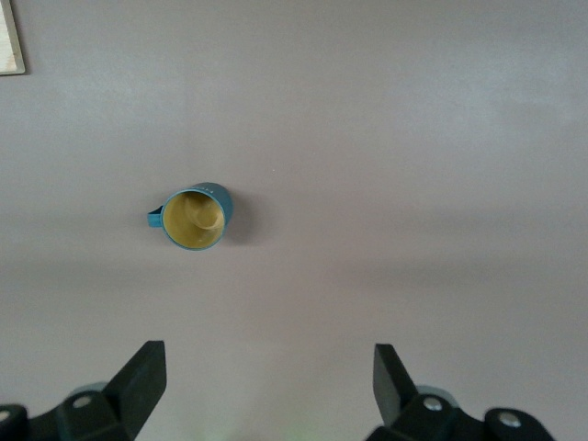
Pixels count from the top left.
How far past the fingertips, in the pointing direction, is the cup at pixel <195, 215>? Report lengths in millimeters. Leave out the unit.
386
Per the end effector's camera, does it need to go up or down to point at the cup at pixel <195, 215>?
up
Where does the cup at pixel <195, 215> sit, left or right, with respect to the gripper?
left
